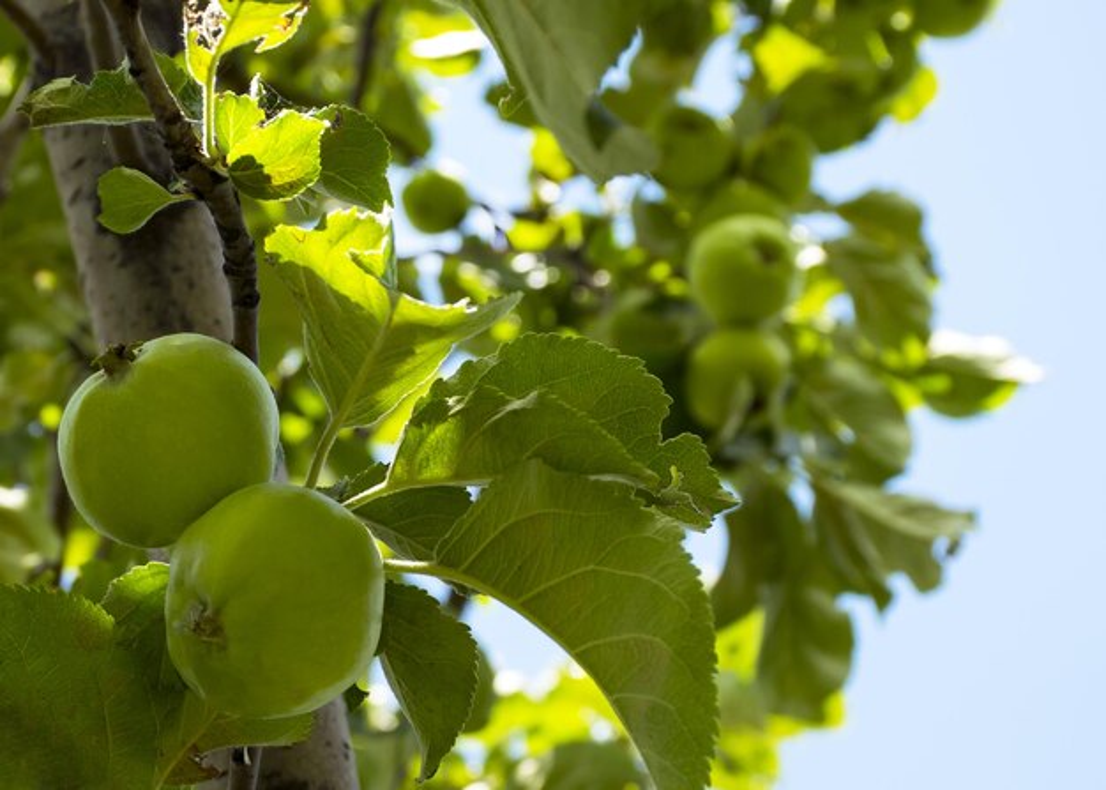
Operator: Hey, how wide's the unripe green apple at column 274, row 601?
(A) 53 millimeters (B) 16 millimeters (C) 24 millimeters (D) 36 millimeters
Robot: A
Operator: What is the depth value of the apple cluster at column 225, row 525?
(A) 838 millimeters (B) 496 millimeters (C) 294 millimeters
Robot: B
Operator: Length of the apple cluster at column 225, row 525?
(A) 49 millimeters (B) 96 millimeters (C) 25 millimeters
Robot: B
Operator: What's the length of the vector from the large green leaf at column 559, row 426 to the unripe green apple at column 274, row 601?
(A) 42 millimeters (B) 86 millimeters (C) 176 millimeters
Robot: B
Operator: How far is the unripe green apple at column 274, row 601 from me, looking through this camera?
(A) 162 millimeters (B) 234 millimeters (C) 338 millimeters (D) 489 millimeters
Robot: D
